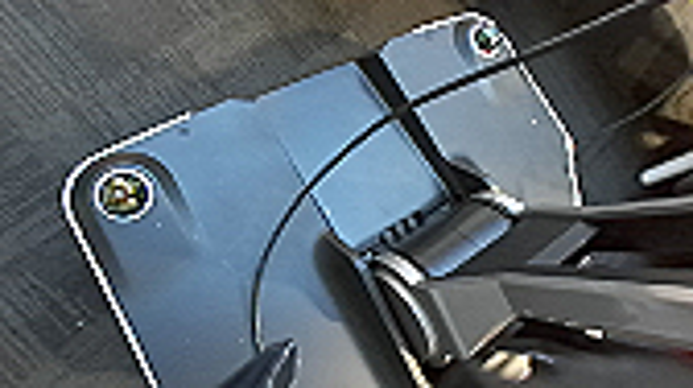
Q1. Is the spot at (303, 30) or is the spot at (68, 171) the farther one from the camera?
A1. That would be the spot at (303, 30).

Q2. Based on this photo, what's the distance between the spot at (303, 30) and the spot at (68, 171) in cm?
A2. Around 53.2cm, point to point.

